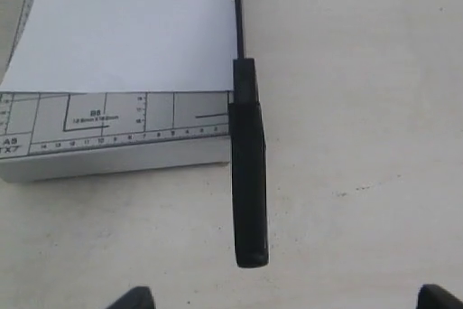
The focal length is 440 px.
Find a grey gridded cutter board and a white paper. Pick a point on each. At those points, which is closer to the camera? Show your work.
Grey gridded cutter board: at (55, 135), depth ≈ 31.8 cm
White paper: at (78, 45), depth ≈ 35.4 cm
Compare the depths: 31.8 < 35.4
Answer: grey gridded cutter board
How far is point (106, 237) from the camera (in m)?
0.322
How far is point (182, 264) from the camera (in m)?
0.309
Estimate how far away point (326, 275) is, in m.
0.300
